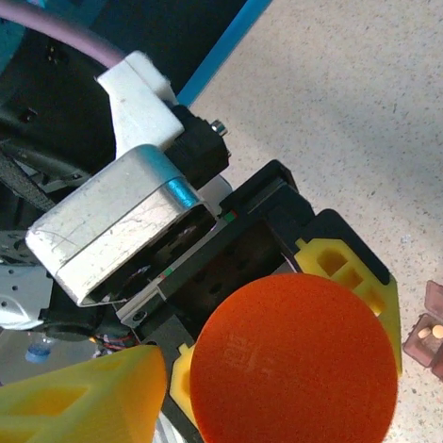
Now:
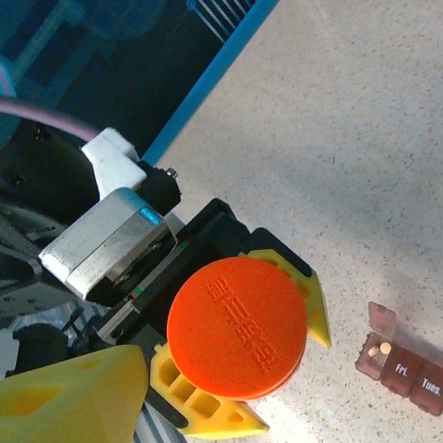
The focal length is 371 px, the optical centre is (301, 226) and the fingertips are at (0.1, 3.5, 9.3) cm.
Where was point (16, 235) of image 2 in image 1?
[27, 184]
